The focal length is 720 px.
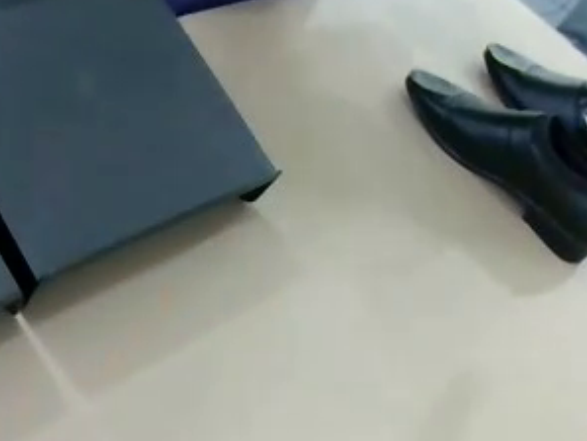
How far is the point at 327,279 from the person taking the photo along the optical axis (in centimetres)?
59.2

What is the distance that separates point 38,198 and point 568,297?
50.2cm

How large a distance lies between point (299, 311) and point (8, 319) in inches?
8.81

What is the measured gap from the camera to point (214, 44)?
74.2 centimetres

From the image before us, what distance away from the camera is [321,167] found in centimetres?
67.5

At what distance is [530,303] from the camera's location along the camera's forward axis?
0.656 m

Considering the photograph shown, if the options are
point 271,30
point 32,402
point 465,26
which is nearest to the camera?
point 32,402

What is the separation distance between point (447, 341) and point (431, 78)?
1.051 ft

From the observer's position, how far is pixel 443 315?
611mm

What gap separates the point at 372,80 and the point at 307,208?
8.88 inches

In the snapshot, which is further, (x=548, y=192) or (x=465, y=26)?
(x=465, y=26)

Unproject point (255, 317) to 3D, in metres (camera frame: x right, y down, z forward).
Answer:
(-0.029, 0.074, 0.548)

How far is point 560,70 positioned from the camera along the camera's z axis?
3.172 feet

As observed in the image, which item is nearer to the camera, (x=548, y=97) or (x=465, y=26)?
(x=548, y=97)

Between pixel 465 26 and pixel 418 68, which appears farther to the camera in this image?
pixel 465 26

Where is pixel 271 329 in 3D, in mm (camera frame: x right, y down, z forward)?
(-16, 83, 545)

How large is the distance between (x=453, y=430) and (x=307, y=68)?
1.355 ft

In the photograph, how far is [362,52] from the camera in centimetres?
81.8

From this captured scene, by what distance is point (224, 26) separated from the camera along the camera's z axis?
2.518ft

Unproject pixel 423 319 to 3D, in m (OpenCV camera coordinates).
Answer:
(0.111, 0.082, 0.600)

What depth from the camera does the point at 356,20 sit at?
0.862 m

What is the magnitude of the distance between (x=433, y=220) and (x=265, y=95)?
0.673ft

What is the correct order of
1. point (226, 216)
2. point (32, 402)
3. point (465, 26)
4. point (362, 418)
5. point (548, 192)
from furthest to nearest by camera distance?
1. point (465, 26)
2. point (548, 192)
3. point (226, 216)
4. point (362, 418)
5. point (32, 402)
